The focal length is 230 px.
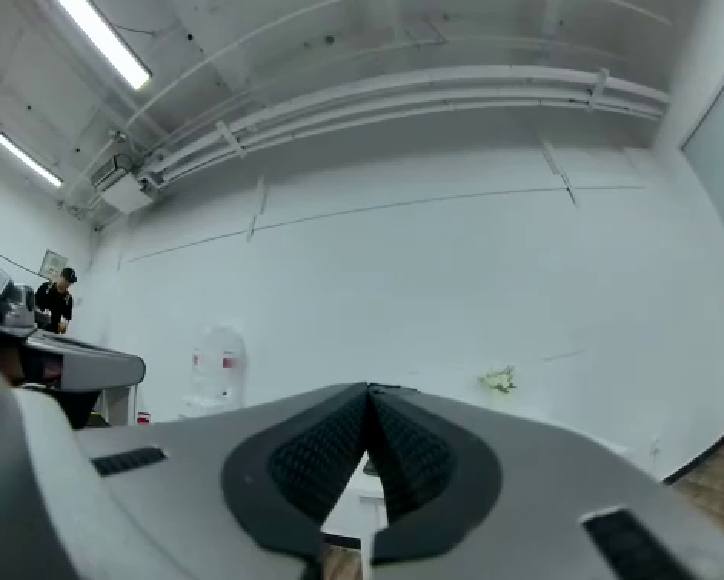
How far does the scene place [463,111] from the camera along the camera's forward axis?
1742 millimetres

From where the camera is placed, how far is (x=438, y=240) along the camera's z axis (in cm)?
141.5

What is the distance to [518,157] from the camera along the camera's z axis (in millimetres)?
1447

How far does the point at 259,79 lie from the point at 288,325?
8.115 ft

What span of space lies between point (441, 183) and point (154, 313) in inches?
115.43

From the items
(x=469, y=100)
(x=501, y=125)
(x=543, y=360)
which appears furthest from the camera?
(x=501, y=125)

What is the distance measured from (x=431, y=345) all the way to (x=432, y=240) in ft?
2.135

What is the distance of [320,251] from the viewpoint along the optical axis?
63.72 inches

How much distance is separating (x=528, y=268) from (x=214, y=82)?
3493mm

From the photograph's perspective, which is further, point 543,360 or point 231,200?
point 231,200

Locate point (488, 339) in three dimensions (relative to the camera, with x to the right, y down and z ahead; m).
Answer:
(0.683, 0.278, 1.171)

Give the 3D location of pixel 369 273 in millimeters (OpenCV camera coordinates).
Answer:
(49, -107, 1468)

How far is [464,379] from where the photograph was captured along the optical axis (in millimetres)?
1146

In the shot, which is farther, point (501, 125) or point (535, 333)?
point (501, 125)

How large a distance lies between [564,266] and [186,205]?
12.306 feet

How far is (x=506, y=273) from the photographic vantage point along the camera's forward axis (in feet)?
4.078

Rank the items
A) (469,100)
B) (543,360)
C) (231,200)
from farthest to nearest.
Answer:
(231,200) → (469,100) → (543,360)

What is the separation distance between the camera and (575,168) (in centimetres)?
128.6

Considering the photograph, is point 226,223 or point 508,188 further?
point 226,223

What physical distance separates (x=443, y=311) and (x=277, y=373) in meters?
1.094

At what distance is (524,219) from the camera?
4.270 feet

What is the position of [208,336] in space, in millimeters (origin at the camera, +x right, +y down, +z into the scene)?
(-1000, 316, 1364)

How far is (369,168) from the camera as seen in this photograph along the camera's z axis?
1763 mm
